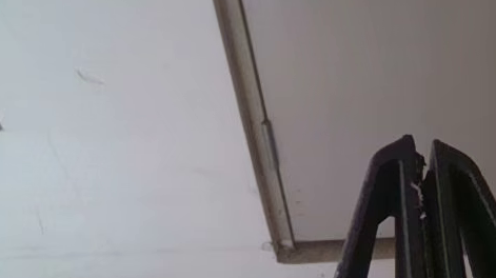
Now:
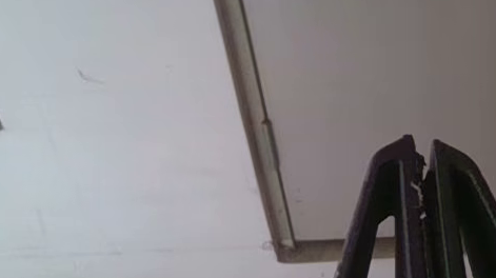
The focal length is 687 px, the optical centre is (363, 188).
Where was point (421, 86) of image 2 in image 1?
[421, 87]
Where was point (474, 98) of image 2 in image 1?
[474, 98]
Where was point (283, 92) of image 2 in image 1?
[283, 92]
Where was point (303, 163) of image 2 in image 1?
[303, 164]
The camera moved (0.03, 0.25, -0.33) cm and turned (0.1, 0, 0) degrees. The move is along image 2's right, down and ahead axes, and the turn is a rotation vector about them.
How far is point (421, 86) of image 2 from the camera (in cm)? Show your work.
Same point in image 1: (421, 87)
Lens distortion: small
With the camera's turn undone = (421, 87) rotated by (-0.1, 0, 0) degrees = (421, 88)
Disparity in y = 88 - 86 = 2 px, too small to triangulate
Depth by eye ≈ 110.4 cm
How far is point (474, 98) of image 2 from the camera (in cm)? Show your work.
Same point in image 1: (474, 98)
Lens distortion: small
With the camera's turn undone = (474, 98) rotated by (-0.1, 0, 0) degrees = (474, 99)
Disparity in y = 99 - 98 = 1 px, too small to triangulate
Depth by eye ≈ 111.8 cm
